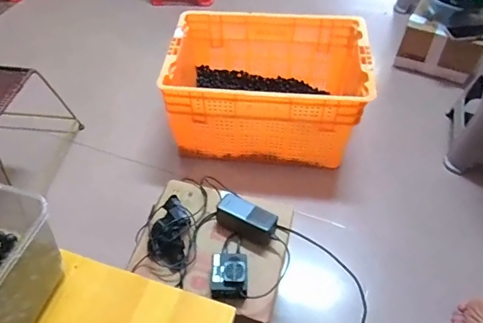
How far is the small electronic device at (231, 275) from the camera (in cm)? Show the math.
Endpoints: (227, 252), (227, 299)
Physical span ~ 9.3 cm
Span in pixels = 299 - 252 = 47 px
Focal length ~ 390 px
Depth = focal length * physical span / span in pixels = 390 * 9.3 / 47 = 77.2 cm
